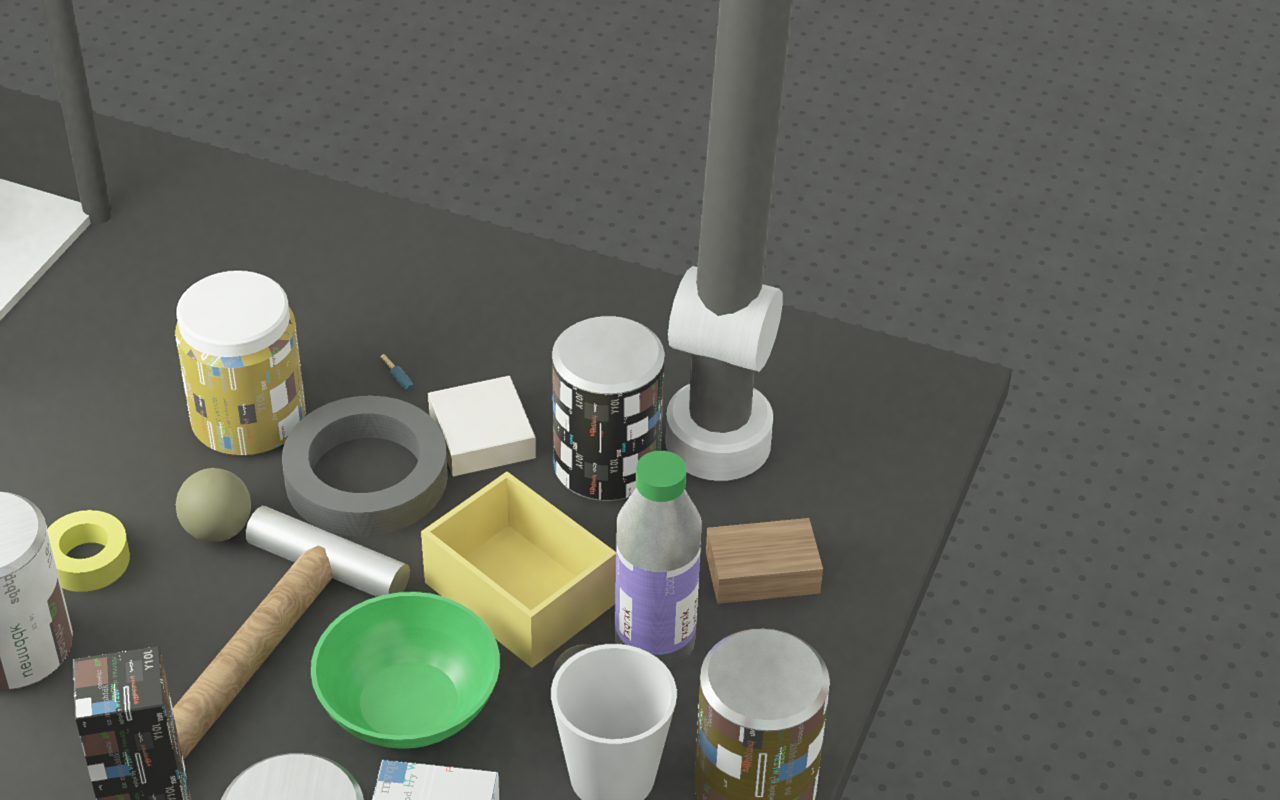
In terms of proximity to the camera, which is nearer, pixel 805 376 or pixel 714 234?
pixel 714 234

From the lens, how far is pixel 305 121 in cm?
286.7

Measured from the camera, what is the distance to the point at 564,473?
4.969 ft

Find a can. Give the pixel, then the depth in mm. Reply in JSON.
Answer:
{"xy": [760, 718], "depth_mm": 1251}

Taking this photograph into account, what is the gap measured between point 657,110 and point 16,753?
1.699 m

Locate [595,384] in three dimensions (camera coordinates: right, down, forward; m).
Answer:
(-0.029, -0.010, 1.443)

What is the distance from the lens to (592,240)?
8.886ft

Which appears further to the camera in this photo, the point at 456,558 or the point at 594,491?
the point at 594,491

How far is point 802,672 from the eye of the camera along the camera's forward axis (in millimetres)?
1275

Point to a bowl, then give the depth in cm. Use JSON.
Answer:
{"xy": [405, 669], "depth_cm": 140.5}

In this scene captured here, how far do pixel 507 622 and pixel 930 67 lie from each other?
1743mm

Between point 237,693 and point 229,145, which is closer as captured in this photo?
point 237,693

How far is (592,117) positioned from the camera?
2885mm

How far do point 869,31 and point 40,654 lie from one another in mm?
1909

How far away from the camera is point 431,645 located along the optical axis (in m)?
1.409

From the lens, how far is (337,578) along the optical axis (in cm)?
145.1

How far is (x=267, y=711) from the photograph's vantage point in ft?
4.544

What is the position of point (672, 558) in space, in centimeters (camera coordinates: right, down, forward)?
(2.0, 9.6, 134.2)

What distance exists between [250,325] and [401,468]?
0.483ft
